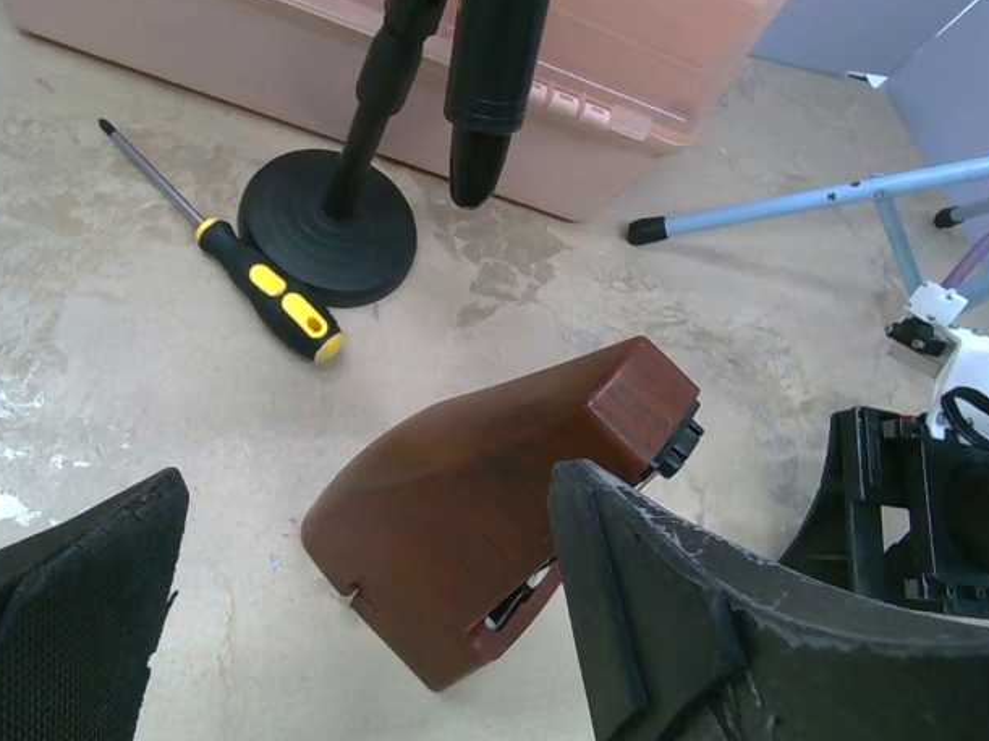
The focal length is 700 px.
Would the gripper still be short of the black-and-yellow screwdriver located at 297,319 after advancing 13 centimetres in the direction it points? yes
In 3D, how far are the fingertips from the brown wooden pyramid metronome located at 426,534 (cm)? 12.3 centimetres
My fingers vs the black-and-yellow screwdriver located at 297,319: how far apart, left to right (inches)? 2.1 inches left
